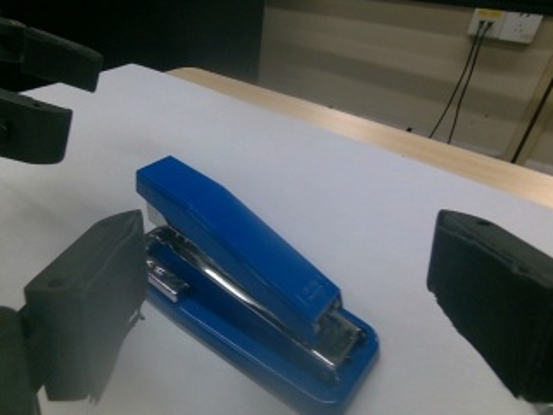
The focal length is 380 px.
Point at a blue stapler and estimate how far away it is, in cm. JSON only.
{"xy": [239, 289], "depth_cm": 17.0}
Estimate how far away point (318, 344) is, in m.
0.152
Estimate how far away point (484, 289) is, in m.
0.072
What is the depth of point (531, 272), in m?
0.063
